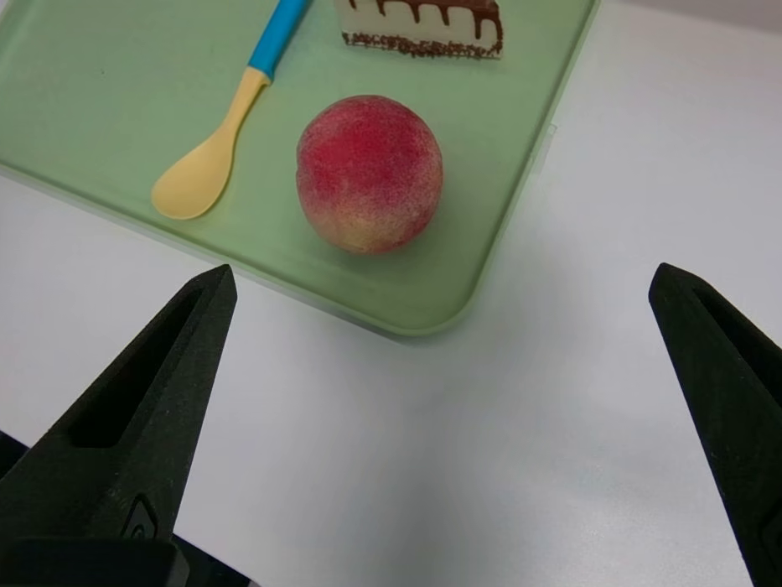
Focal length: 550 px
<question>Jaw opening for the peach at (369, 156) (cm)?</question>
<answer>7 centimetres or so.</answer>
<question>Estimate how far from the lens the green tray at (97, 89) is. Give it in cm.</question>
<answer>I'd estimate 36 centimetres.</answer>
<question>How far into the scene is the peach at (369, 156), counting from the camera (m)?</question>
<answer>Approximately 0.23 metres.</answer>
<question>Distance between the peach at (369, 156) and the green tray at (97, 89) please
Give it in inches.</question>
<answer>9 inches</answer>
